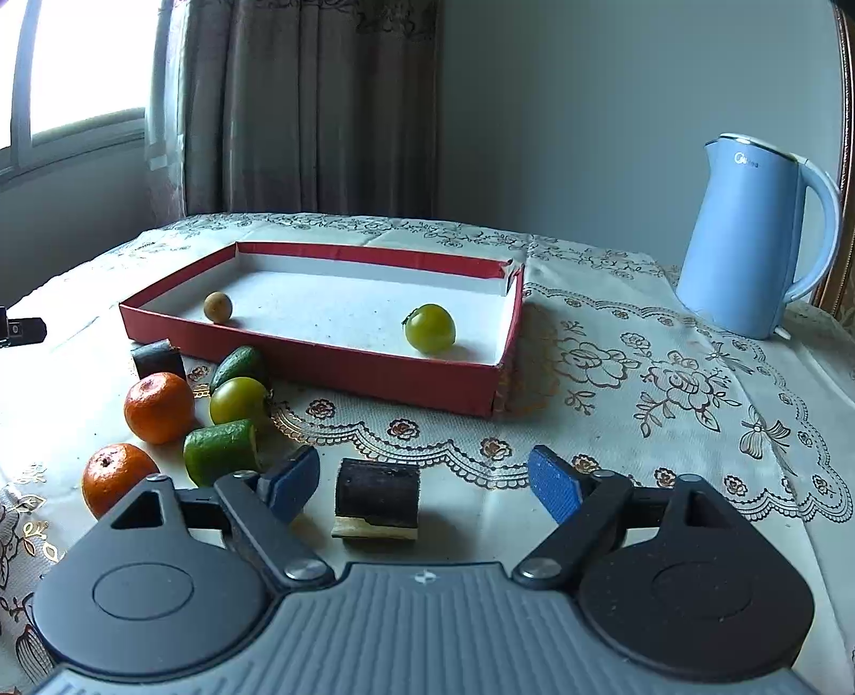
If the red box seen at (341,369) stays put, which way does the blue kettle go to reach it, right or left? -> left
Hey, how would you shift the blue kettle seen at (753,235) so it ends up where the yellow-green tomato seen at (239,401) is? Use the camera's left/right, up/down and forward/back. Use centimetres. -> 46.5 to the left / 15.8 down / 12.3 back
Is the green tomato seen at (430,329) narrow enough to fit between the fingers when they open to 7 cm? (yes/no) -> yes
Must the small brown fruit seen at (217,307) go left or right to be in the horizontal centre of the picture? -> right
